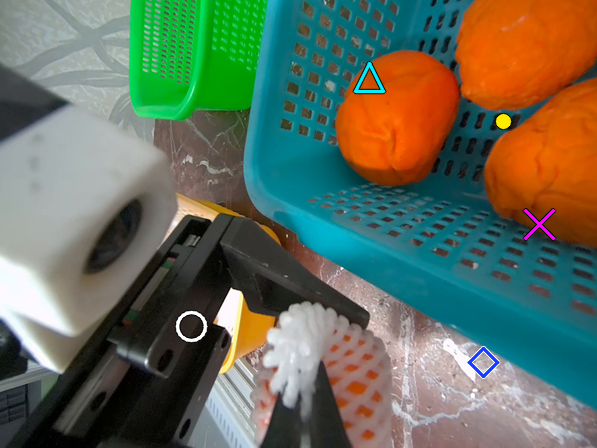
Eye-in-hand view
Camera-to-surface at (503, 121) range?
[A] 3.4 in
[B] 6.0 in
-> B
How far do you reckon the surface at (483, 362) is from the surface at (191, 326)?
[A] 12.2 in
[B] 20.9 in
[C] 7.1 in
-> C
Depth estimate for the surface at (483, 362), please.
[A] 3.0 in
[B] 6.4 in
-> B
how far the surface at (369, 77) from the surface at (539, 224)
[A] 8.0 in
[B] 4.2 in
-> B
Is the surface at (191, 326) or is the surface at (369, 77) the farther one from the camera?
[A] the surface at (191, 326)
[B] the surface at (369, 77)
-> B
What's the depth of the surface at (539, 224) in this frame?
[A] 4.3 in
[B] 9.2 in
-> A
